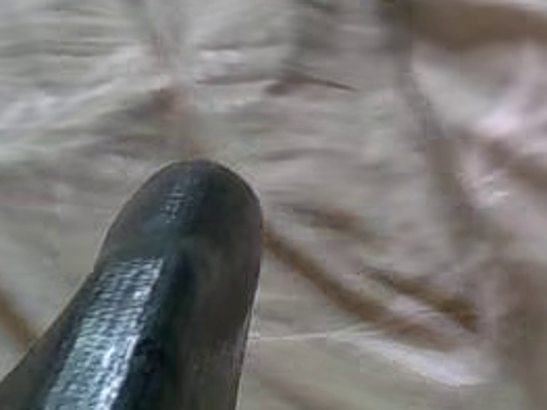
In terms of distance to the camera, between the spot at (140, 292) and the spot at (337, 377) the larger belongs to the spot at (337, 377).
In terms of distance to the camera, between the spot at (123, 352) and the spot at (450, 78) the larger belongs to the spot at (450, 78).
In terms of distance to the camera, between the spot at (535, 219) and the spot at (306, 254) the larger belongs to the spot at (306, 254).
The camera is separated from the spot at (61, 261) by 432 millimeters.
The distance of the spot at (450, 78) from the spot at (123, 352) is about 327 millimeters.
